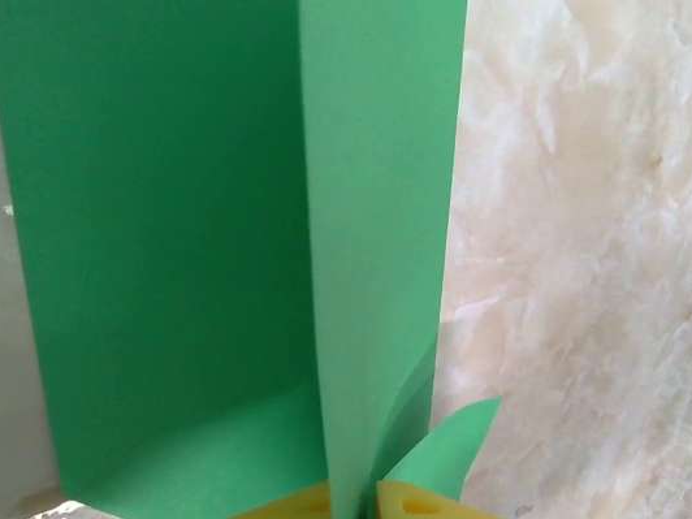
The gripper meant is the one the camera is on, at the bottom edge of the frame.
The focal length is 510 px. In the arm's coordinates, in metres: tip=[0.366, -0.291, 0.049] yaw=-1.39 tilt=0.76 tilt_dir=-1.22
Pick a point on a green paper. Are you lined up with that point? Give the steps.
Green paper: pixel (151, 116)
Spot straight below the gripper: (265, 429)
Gap right in the picture ≈ -0.017 m
Gap up in the picture ≈ 0.066 m
Picture right, in the arm's axes = (cos(yaw), sin(yaw)) = (cos(-1.39), sin(-1.39)) = (0.180, -0.984)
Picture up, in the arm's axes = (-sin(yaw), cos(yaw)) = (0.984, 0.180)
Move = gap right * picture right + gap up * picture up = -0.017 * (0.180, -0.984) + 0.066 * (0.984, 0.180) = (0.062, 0.029) m
Goal = tip + move = (0.366, -0.291) + (0.062, 0.029) = (0.428, -0.262) m
Length of the move = sqrt(0.062^2 + 0.029^2) = 0.068 m
Lined up (within 0.02 m)? 0.068 >= 0.02, so no
